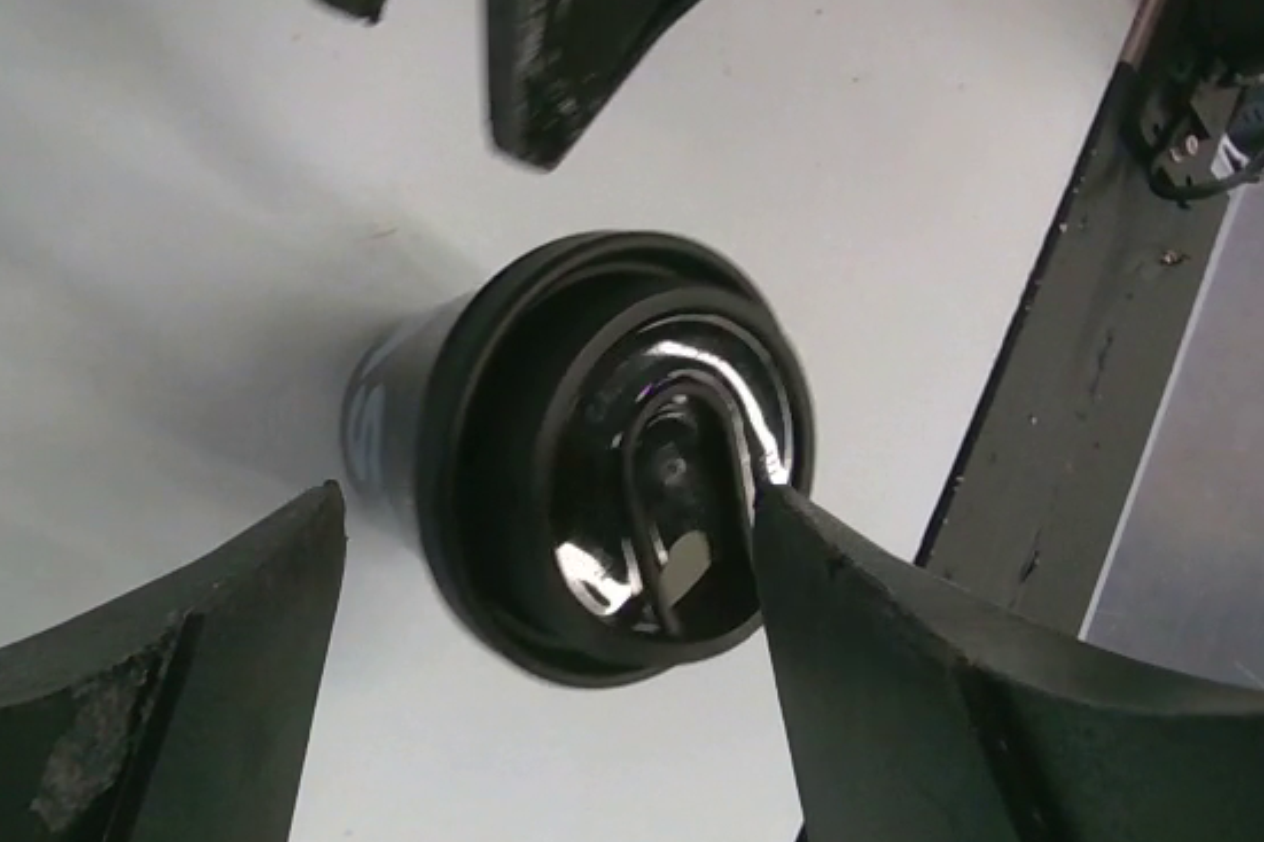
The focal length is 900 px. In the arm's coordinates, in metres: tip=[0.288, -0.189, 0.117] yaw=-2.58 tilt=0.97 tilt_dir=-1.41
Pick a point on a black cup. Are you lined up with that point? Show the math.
Black cup: at (572, 430)
Where the gripper would land if it went straight down: (537, 506)
Gap right in the picture ≈ 0.008 m
Gap up in the picture ≈ 0.013 m
Picture right, in the arm's axes = (cos(yaw), sin(yaw)) = (cos(-2.58), sin(-2.58)) = (-0.846, -0.533)
Picture up, in the arm's axes = (-sin(yaw), cos(yaw)) = (0.533, -0.846)
Move = gap right · picture right + gap up · picture up = 0.008 · (-0.846, -0.533) + 0.013 · (0.533, -0.846) = (0.000, -0.015) m
Goal = tip + move = (0.288, -0.189) + (0.000, -0.015) = (0.288, -0.204) m
Distance to move = √(0.000² + (-0.015)²) = 0.015 m
Lined up (within 0.02 m)? 0.015 < 0.02, so yes
